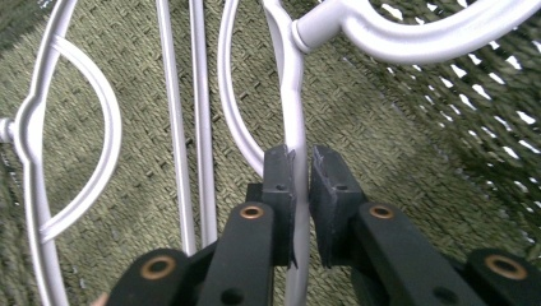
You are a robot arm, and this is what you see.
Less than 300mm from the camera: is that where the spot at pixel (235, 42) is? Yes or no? Yes
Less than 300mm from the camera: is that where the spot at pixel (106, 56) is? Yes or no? Yes
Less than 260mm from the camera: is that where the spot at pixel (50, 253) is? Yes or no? Yes
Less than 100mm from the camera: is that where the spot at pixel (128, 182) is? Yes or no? No
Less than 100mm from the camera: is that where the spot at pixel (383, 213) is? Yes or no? Yes
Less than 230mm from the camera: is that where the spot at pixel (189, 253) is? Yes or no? Yes
